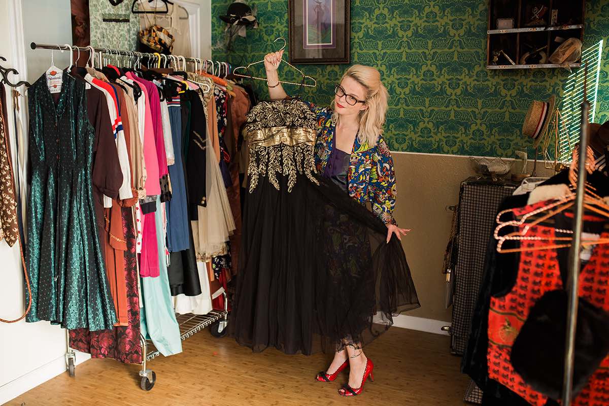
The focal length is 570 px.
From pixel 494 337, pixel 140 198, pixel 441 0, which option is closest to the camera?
pixel 494 337

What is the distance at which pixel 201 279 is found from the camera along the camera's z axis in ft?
10.8

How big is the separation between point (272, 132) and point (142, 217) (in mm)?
770

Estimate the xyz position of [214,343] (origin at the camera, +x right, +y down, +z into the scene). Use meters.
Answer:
(-0.55, 0.86, 3.46)

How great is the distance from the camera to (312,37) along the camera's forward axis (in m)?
3.73

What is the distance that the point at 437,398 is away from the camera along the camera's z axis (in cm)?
284

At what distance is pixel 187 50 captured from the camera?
148 inches

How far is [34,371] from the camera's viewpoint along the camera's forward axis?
288 centimetres

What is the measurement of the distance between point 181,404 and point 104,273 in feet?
2.44

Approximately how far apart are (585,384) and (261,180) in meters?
1.81

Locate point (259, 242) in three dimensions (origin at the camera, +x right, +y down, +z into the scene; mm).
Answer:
(-229, 204, 2893)

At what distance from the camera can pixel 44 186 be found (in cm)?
260

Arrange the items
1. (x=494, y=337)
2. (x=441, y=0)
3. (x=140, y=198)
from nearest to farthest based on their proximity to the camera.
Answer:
(x=494, y=337)
(x=140, y=198)
(x=441, y=0)

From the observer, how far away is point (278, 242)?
2.85 meters

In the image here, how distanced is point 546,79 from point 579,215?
224 cm

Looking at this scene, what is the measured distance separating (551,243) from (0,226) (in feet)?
7.39

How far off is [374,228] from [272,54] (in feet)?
3.46

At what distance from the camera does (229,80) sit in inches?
140

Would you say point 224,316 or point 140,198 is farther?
point 224,316

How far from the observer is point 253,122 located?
2906 millimetres

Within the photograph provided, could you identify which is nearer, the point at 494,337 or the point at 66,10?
the point at 494,337

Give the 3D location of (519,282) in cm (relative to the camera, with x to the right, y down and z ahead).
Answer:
(59, 22, 156)

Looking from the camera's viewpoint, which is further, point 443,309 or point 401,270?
point 443,309
